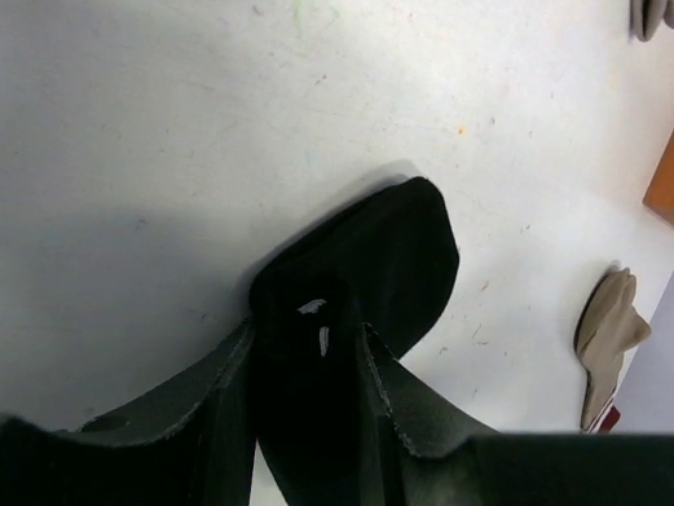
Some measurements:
Query: Distance from camera to the spot at pixel <378, 317>: does it exceed 230mm?
Result: no
Query: How far is the taupe sock @ <606, 330> from where the picture was taken? Measure in mm.
Result: Somewhere near 429mm.
Query: Find the distance between the black sock @ <388, 250> and the camera. Measure in mm.
Result: Depth: 166mm.
Query: What distance is the spot at pixel <183, 456> from the camera at? Measure in mm.
Result: The camera is 60mm from the spot at pixel <183, 456>.
Query: Between the spot at pixel <463, 5> and the spot at pixel <56, 133>, what's closest to the camera?
Result: The spot at pixel <56, 133> is closer to the camera.
